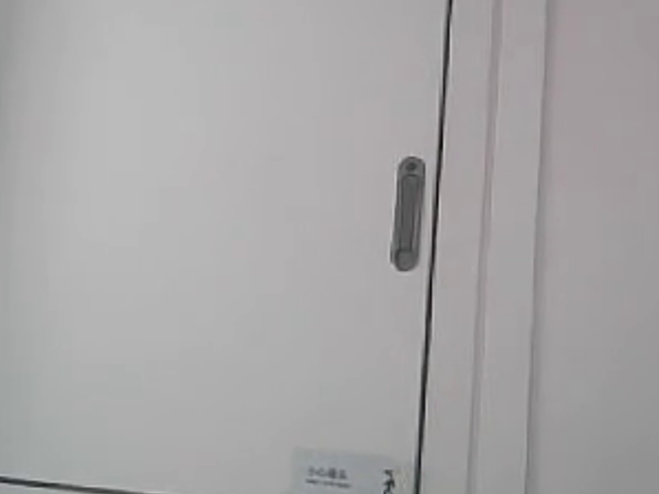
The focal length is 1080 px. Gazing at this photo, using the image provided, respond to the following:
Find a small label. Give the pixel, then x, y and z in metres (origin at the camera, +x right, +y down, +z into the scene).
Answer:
(349, 475), at (0.023, 0.265, 1.288)

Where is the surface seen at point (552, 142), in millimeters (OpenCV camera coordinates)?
(269, -127, 1303)

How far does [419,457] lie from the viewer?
1.26 m

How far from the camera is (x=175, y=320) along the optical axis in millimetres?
1376

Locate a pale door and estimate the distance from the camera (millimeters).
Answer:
(199,25), 1460 millimeters

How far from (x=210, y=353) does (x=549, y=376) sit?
41.3 cm

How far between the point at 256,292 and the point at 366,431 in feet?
0.72

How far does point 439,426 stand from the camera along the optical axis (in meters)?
1.27

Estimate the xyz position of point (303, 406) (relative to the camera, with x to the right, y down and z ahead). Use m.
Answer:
(-0.031, 0.191, 1.318)

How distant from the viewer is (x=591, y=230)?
127.3 cm

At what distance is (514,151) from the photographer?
1310 mm

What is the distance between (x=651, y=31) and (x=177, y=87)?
2.016 ft

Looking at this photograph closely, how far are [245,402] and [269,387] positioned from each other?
0.04 meters

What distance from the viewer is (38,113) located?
148.6 centimetres

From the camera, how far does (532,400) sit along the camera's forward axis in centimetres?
124.9

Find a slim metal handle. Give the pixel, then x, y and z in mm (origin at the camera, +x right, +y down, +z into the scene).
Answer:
[404, 215], at (93, -40, 1338)

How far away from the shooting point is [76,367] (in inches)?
54.74
